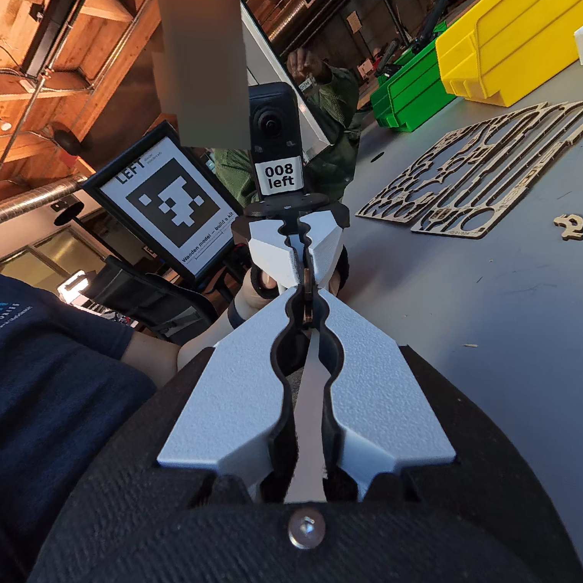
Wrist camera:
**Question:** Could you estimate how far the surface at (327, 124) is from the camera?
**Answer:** Looks like 0.991 m.

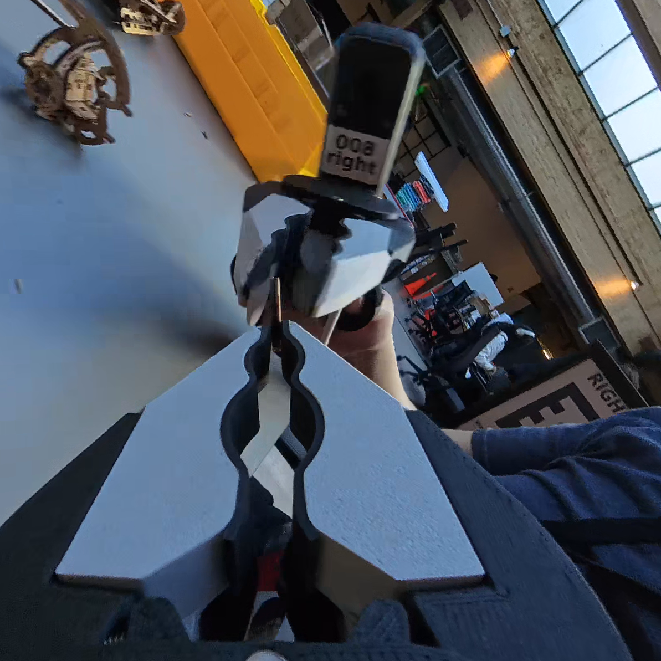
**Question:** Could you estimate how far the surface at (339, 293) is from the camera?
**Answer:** Looks like 0.182 m.

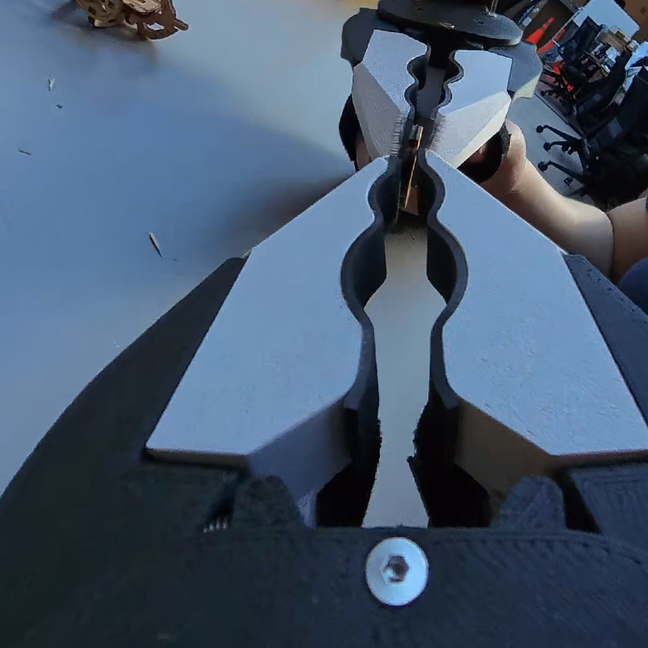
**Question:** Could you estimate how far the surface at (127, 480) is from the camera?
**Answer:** Looks like 0.073 m.

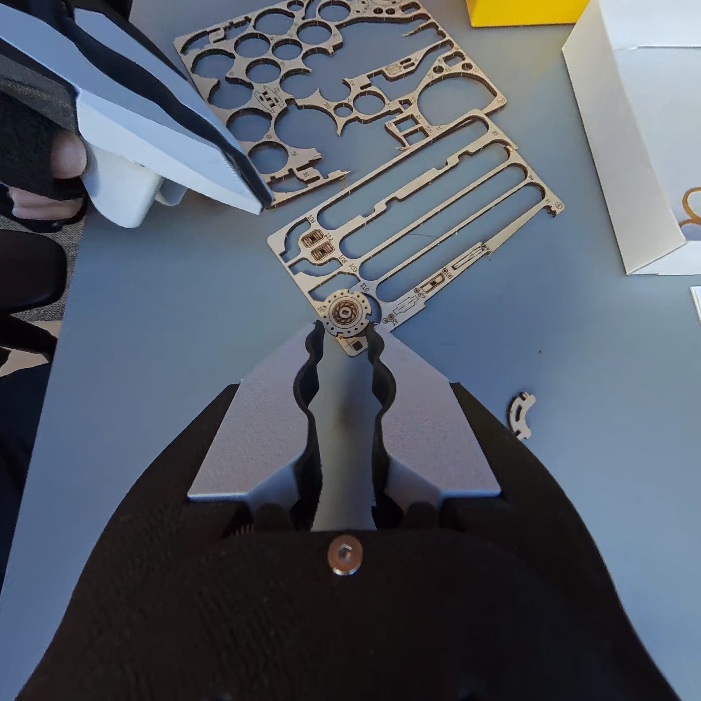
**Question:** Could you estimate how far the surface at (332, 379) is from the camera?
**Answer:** Looks like 0.161 m.

